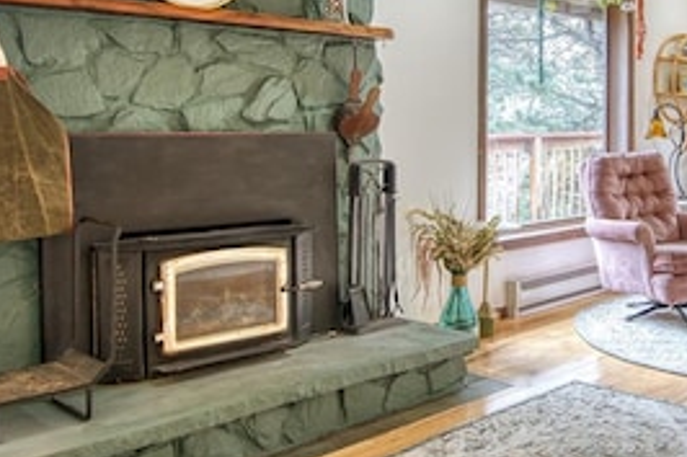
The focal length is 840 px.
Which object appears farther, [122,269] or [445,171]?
[445,171]

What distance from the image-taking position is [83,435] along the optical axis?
9.22 ft

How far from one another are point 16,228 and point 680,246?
3271 mm

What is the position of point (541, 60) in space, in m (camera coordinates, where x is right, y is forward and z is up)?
(1.25, 5.18, 1.07)

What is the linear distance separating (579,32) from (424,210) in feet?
6.70

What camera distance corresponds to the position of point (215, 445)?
10.1 feet

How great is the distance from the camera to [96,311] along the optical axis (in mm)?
3237

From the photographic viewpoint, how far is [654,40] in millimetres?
5948

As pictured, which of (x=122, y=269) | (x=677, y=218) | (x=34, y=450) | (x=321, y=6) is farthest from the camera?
(x=677, y=218)

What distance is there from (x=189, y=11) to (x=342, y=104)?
3.03 feet

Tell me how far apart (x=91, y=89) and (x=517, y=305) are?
274 centimetres

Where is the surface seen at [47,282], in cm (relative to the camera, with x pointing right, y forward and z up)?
(-101, 328, -17)

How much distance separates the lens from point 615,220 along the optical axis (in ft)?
15.2

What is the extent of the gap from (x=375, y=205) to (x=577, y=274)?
1954mm

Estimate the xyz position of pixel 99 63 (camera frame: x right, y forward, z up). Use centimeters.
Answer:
(-89, 334, 63)

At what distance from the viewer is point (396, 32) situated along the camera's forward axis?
4.27 m

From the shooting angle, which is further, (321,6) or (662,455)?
(321,6)

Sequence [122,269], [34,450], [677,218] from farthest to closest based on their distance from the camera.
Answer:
[677,218] > [122,269] > [34,450]

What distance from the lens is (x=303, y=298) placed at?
12.3 feet

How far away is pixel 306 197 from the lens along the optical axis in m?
3.86

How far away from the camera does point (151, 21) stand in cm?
344

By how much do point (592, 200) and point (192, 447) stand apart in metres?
2.65

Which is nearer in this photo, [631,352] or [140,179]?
[140,179]
